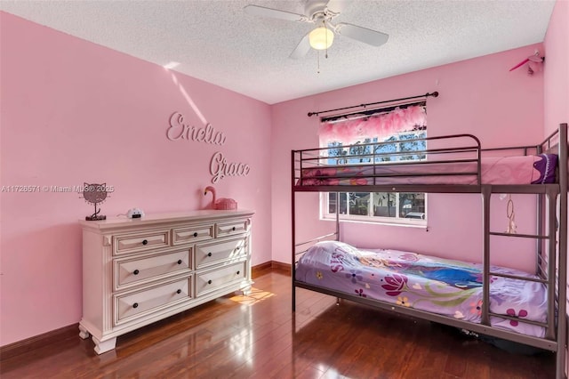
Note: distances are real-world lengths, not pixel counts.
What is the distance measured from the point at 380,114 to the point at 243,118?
6.28 ft

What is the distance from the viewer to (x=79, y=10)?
218 centimetres

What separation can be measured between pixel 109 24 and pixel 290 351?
3064 mm

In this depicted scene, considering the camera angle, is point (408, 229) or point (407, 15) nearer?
point (407, 15)

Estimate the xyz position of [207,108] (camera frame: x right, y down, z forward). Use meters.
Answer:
(-1.00, -1.04, 3.67)

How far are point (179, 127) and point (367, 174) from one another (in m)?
2.24

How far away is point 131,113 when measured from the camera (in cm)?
293

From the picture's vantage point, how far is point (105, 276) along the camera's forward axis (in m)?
2.28

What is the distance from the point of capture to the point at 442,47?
2758mm

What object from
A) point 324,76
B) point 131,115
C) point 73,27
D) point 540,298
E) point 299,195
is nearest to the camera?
point 540,298

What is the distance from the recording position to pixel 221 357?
7.20 ft

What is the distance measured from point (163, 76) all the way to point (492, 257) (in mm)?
4033

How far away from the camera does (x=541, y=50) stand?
8.74 ft

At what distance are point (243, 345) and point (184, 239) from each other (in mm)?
1122

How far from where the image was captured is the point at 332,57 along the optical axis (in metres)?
2.94

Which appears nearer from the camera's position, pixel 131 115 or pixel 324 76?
pixel 131 115

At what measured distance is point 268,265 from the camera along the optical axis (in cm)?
456

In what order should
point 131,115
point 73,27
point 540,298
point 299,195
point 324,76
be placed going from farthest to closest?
point 299,195 > point 324,76 > point 131,115 > point 73,27 > point 540,298

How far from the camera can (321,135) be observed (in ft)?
13.4

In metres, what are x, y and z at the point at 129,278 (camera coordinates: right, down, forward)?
(-1.32, 0.75, 2.42)

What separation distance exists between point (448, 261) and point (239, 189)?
274 centimetres

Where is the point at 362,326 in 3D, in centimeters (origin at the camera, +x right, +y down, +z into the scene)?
(73, 129, 267)
